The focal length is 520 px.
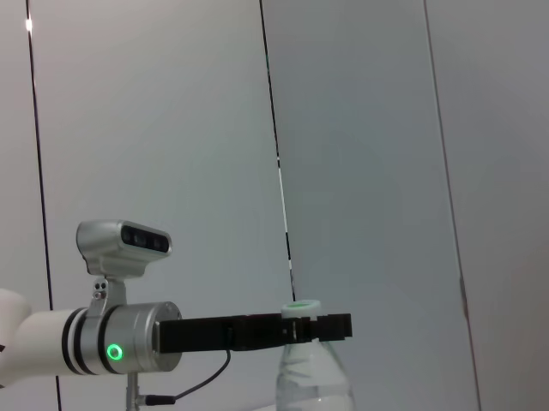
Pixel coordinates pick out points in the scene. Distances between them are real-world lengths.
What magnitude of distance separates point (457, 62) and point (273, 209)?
1.456 feet

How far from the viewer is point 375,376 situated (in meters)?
0.754

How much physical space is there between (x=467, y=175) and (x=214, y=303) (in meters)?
0.473

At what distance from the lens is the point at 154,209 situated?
2.775 ft

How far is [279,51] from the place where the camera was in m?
0.942

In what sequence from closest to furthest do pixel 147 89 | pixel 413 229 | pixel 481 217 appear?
pixel 481 217, pixel 413 229, pixel 147 89

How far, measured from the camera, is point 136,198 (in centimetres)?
83.5

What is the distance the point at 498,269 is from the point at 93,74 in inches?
25.86

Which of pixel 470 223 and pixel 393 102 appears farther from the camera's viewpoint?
pixel 393 102

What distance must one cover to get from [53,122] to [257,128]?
1.119 ft

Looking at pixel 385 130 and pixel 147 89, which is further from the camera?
pixel 147 89

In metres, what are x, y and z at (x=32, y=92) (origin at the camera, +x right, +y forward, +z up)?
(-0.371, 0.786, 0.171)

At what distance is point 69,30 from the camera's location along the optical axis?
2.703 ft

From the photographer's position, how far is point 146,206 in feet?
2.756

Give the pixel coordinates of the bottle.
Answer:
[313, 382]

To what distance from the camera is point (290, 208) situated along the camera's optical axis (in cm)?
93.5

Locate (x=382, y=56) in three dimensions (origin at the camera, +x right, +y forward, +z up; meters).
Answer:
(0.137, 0.701, 0.202)

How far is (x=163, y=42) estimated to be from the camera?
891 millimetres
